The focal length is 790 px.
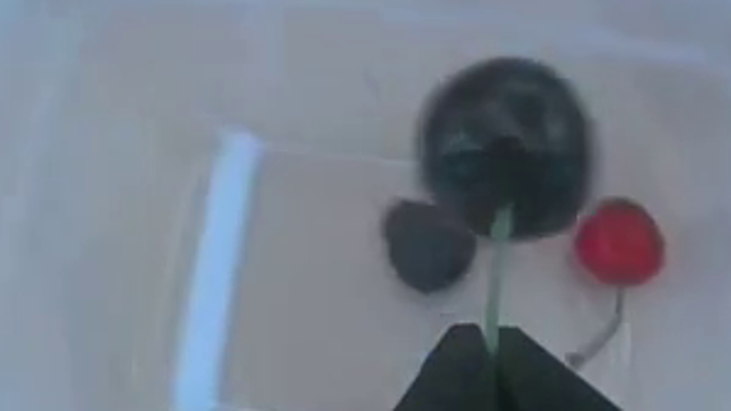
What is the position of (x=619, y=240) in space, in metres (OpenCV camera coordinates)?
(0.066, 0.009, 0.201)

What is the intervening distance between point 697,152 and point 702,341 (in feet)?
0.178

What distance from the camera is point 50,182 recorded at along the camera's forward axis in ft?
0.775

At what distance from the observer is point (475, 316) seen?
21.4 cm

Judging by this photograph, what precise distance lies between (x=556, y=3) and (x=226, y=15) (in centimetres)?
9.1

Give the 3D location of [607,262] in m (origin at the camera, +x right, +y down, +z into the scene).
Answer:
(0.063, 0.015, 0.202)

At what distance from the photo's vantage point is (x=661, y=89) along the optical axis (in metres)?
0.229

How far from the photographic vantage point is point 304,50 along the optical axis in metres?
0.218

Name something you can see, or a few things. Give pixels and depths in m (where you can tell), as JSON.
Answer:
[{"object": "tub", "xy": [79, 101], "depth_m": 0.242}, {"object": "dark round fruit", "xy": [499, 143]}, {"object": "red cherry", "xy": [619, 245], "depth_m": 0.201}]

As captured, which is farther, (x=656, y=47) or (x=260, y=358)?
(x=260, y=358)

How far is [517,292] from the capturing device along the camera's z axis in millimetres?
214

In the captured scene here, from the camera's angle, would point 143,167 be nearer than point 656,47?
No

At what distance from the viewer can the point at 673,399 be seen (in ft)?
0.666

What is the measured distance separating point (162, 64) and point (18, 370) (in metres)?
0.093

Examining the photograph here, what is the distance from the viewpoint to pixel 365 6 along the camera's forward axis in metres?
0.181

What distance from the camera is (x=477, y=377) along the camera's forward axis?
8.3 cm
